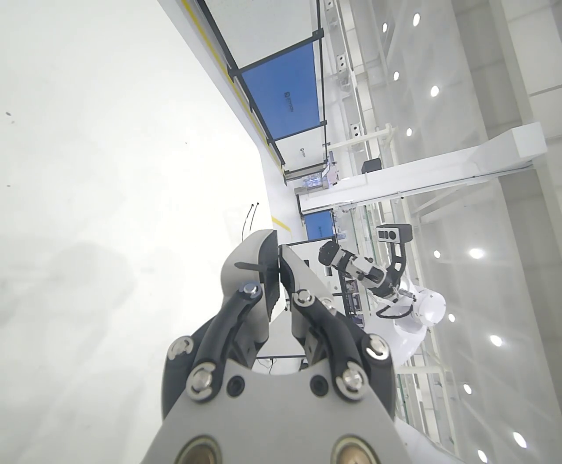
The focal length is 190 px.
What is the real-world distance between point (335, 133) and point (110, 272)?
4.728m

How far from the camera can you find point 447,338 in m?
3.816

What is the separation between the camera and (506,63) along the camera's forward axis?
259.7 centimetres

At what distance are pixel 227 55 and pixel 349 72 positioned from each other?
11.860 feet

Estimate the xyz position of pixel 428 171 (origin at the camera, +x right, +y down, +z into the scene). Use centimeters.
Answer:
(224.2, -97.7, 286.6)

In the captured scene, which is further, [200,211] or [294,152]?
[294,152]

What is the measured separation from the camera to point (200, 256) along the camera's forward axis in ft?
0.970

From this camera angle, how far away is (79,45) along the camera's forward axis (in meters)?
0.174

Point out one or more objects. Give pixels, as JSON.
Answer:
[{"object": "zip tie", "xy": [252, 215]}]

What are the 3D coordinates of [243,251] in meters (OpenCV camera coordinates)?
(-0.018, 0.007, 0.106)

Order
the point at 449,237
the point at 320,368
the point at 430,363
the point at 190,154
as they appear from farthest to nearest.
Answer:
the point at 430,363 > the point at 449,237 > the point at 190,154 > the point at 320,368

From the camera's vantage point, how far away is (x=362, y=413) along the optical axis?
52 millimetres

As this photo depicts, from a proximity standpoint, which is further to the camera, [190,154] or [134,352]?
[190,154]

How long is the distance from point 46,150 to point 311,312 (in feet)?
0.699

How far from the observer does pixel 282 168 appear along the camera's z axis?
3189mm

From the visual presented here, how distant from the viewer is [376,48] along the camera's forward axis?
4.053m

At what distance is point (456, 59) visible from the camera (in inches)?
116.71

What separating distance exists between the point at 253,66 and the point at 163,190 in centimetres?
194.8
